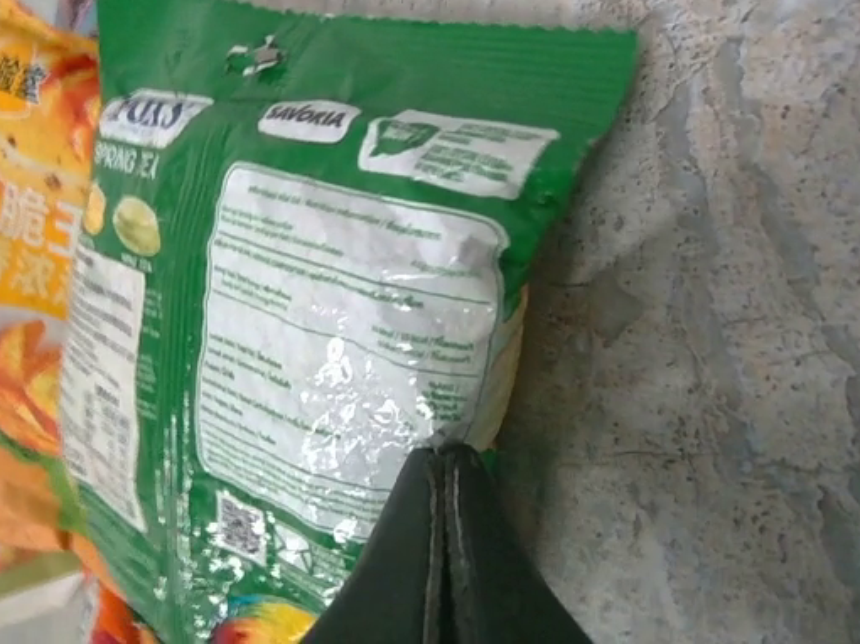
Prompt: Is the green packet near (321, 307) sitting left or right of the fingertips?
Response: Left.

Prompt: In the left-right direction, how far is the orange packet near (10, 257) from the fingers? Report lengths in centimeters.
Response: 12.5 cm to the left.

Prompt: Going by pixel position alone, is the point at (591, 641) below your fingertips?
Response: Yes.

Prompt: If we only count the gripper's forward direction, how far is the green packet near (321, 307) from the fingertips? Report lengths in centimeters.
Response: Approximately 1.6 cm.

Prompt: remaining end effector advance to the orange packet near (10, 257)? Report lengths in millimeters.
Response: Approximately 97 mm.

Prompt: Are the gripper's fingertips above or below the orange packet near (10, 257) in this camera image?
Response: Below.

